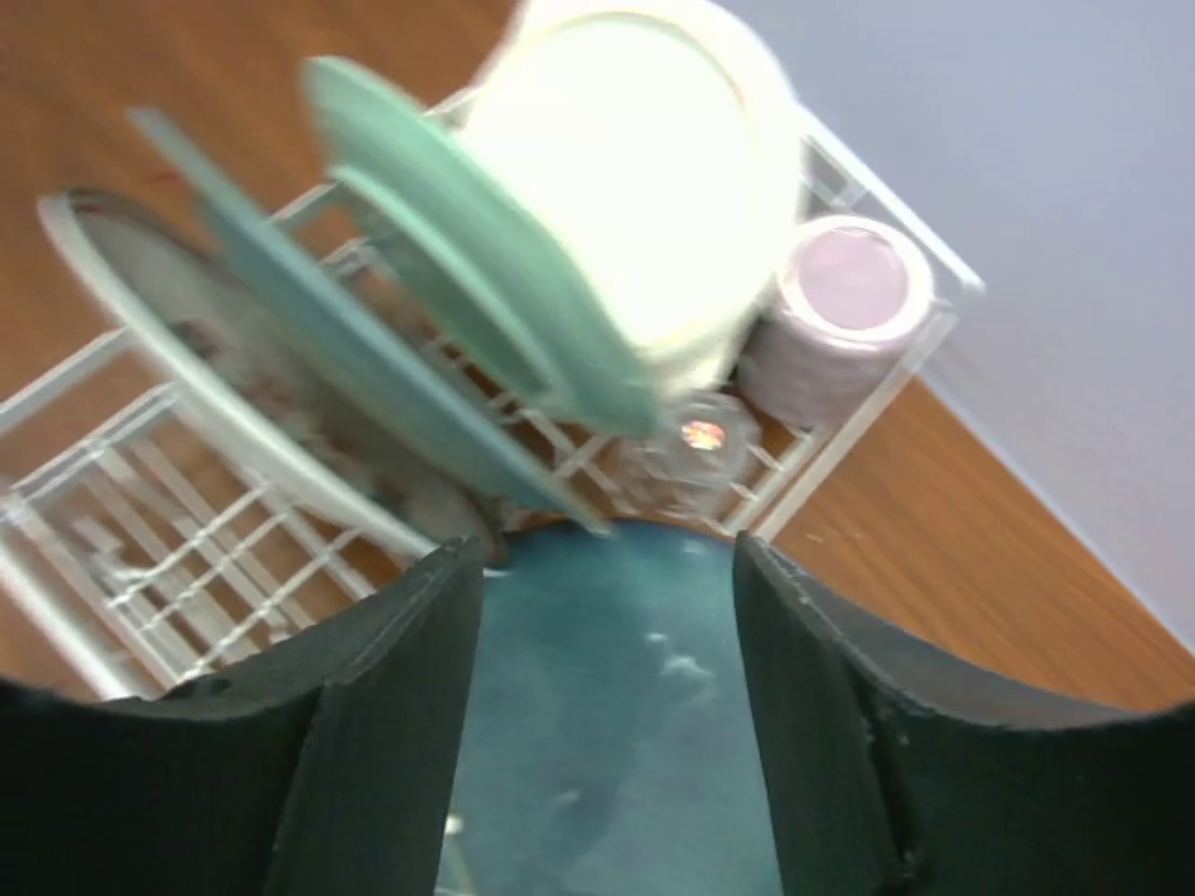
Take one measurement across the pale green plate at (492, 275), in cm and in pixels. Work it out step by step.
Actual size ≈ 17.2 cm
Edge pixels: (307, 67), (628, 433)
Size in the image = √((628 − 307)² + (433 − 67)²) = 487 px
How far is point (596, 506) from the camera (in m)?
0.43
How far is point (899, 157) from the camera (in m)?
0.42
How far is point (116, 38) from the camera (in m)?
0.47
